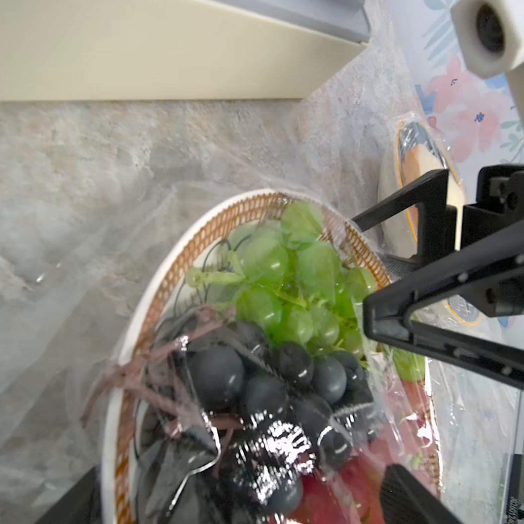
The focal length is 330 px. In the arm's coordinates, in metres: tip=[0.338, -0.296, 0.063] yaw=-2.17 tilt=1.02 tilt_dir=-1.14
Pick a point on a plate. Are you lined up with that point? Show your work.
Plate: pixel (143, 316)
Going straight down, the gripper lands at: (248, 476)
Error right in the image ~ -0.033 m
Error up in the image ~ 0.041 m
Image right, in the arm's axes = (cos(yaw), sin(yaw)) = (cos(-2.17), sin(-2.17)) = (-0.564, -0.826)
Image up, in the arm's axes = (-sin(yaw), cos(yaw)) = (0.826, -0.564)
Move = error right * image right + error up * image up = -0.033 * (-0.564, -0.826) + 0.041 * (0.826, -0.564) = (0.052, 0.004) m
New position = tip + move = (0.338, -0.296) + (0.052, 0.004) = (0.390, -0.292) m
Length of the move = sqrt(0.052**2 + 0.004**2) = 0.052 m
Lined up (within 0.02 m)? 0.052 >= 0.02, so no
